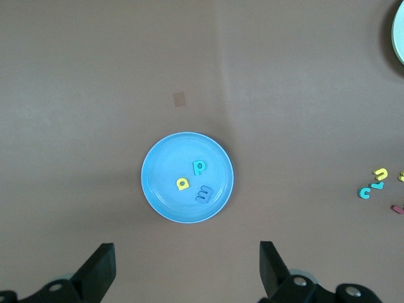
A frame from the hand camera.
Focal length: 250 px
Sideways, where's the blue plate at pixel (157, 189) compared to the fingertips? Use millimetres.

left by 93 millimetres

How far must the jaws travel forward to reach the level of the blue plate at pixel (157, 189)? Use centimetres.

37.4 centimetres

